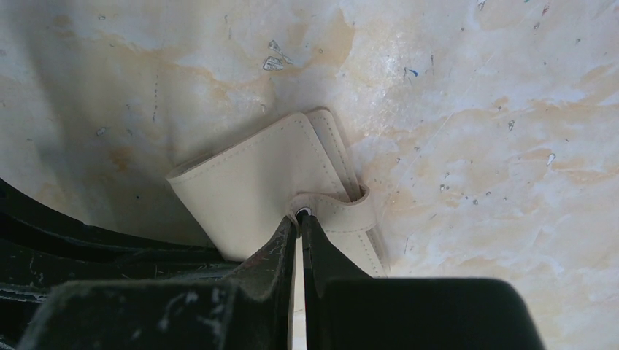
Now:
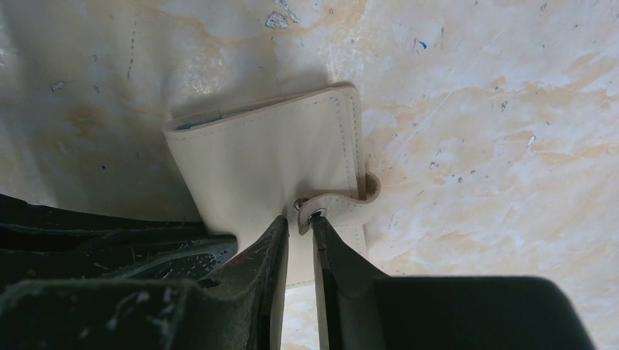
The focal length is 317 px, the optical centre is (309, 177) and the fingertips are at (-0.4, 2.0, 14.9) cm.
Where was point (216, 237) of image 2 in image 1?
[232, 263]
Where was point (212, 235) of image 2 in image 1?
[229, 260]
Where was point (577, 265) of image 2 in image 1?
out of view
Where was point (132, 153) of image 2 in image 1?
[160, 185]
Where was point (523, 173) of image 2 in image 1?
[548, 193]
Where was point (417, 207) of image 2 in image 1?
[432, 231]
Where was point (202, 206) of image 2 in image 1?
[213, 236]
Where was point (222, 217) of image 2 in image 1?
[233, 243]
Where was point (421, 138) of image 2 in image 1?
[426, 161]
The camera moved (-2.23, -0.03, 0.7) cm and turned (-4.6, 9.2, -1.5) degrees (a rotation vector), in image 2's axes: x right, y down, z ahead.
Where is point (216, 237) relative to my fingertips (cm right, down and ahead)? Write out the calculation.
In image 1: (232, 263)
Lens distortion: small
Corrected for the turn = (232, 263) rotated by (4.6, -9.2, 1.5) degrees = (175, 237)
Disparity in x = 175 - 216 = -41 px
Pixels from centre = 175 - 309 = -134 px
Depth = (focal length * move right - pixels from centre * move ahead) / disparity = (317 * (-2.23) - (-134) * 0.7) / (-41) = (-706.91 - (-93.8)) / (-41) = -613.11 / (-41) = 15.0 cm
Right of the camera = (x - centre x) * depth / focal length = (216 - 309) * 15.0 / 317 = -4.4 cm
Down from the camera = (y - centre y) * depth / focal length = (237 - 177) * 15.0 / 317 = 2.8 cm
From the fingertips = (right, down, depth) - fingertips = (-4.4, 2.8, 15.0) - (-0.4, 2.0, 14.9) = (-4.0, 0.8, 0.1) cm
Between the fingers? maybe
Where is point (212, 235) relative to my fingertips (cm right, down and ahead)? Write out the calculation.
In image 1: (229, 260)
Lens distortion: small
Corrected for the turn = (229, 260) rotated by (4.6, -9.2, 1.5) degrees = (172, 234)
Disparity in x = 172 - 212 = -40 px
Pixels from centre = 172 - 309 = -137 px
Depth = (focal length * move right - pixels from centre * move ahead) / disparity = (317 * (-2.23) - (-137) * 0.7) / (-40) = (-706.91 - (-95.9)) / (-40) = -611.01 / (-40) = 15.3 cm
Right of the camera = (x - centre x) * depth / focal length = (212 - 309) * 15.3 / 317 = -4.7 cm
Down from the camera = (y - centre y) * depth / focal length = (235 - 177) * 15.3 / 317 = 2.8 cm
From the fingertips = (right, down, depth) - fingertips = (-4.7, 2.8, 15.3) - (-0.4, 2.0, 14.9) = (-4.3, 0.8, 0.4) cm
Between the fingers? maybe
